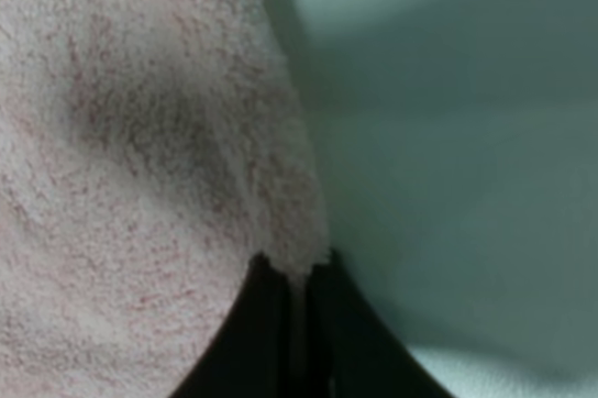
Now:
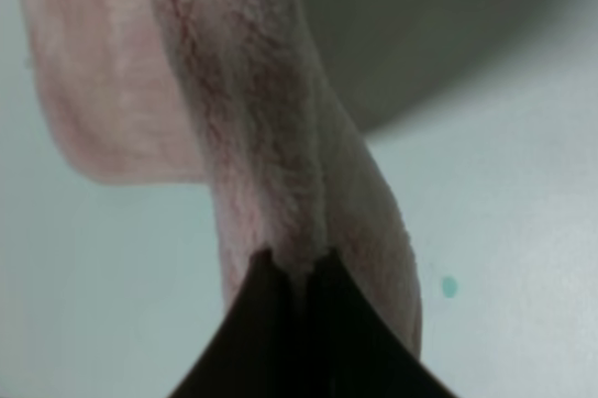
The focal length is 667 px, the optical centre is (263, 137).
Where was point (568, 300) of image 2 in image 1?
out of view
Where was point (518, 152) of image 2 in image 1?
out of view
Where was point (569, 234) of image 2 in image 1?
out of view
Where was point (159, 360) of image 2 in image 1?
out of view
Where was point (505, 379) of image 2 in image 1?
out of view
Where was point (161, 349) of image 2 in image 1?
out of view
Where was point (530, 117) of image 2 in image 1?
out of view
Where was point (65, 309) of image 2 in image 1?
out of view
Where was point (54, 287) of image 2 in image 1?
out of view
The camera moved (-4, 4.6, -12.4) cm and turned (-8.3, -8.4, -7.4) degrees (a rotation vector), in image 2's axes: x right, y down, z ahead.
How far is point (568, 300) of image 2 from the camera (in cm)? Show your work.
Match in image 1: out of view, so can't triangulate
Depth: about 24.2 cm
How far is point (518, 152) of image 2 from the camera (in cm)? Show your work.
Match in image 1: out of view, so can't triangulate
Depth: about 23.7 cm
